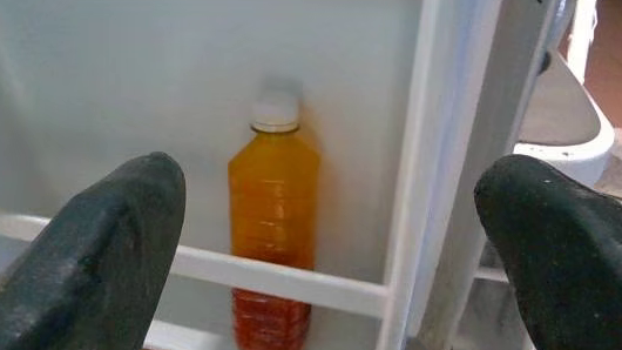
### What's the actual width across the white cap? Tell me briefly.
I'd put it at 2.9 centimetres.

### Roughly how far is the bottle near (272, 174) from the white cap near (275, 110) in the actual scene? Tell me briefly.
4.0 centimetres

